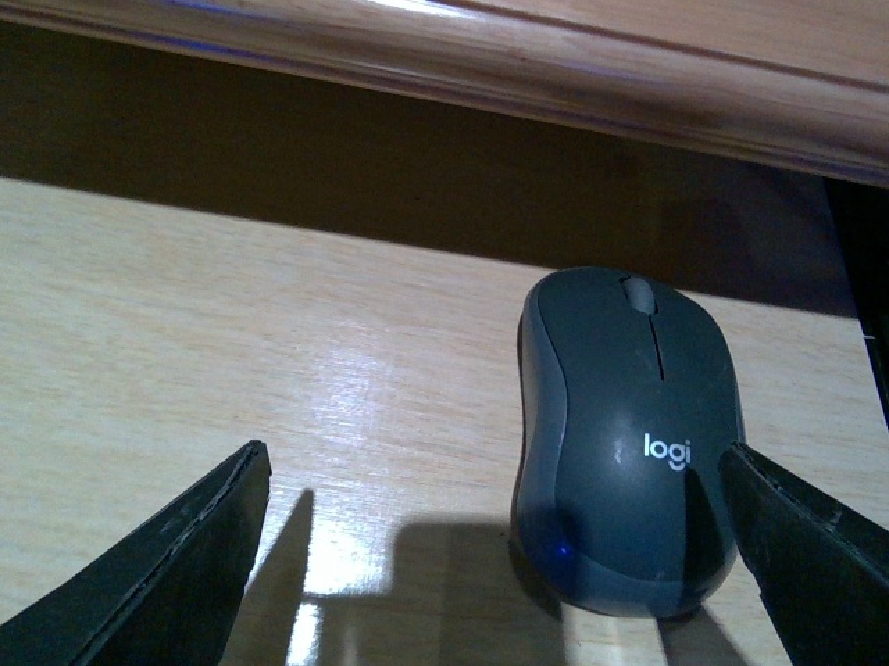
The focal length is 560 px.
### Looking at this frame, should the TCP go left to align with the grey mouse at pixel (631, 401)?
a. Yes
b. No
b. No

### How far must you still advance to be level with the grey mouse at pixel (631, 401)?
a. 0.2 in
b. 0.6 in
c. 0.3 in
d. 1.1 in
d. 1.1 in

